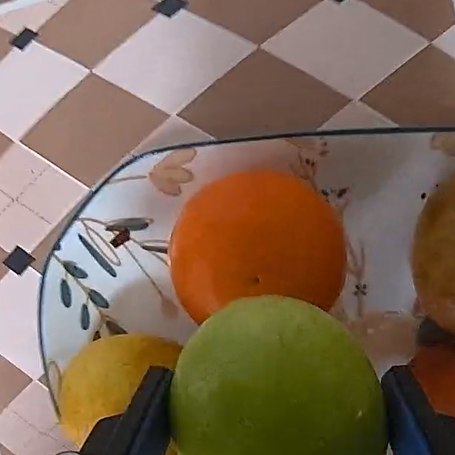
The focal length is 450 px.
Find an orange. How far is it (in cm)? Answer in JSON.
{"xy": [258, 231], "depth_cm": 14.0}
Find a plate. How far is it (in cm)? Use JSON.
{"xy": [106, 275], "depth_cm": 18.3}
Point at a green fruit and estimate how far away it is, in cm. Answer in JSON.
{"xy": [279, 425], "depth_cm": 8.8}
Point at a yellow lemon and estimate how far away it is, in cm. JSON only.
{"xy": [98, 385], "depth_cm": 14.0}
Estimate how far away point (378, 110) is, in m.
0.20
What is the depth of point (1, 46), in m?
0.20
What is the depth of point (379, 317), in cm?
19.0
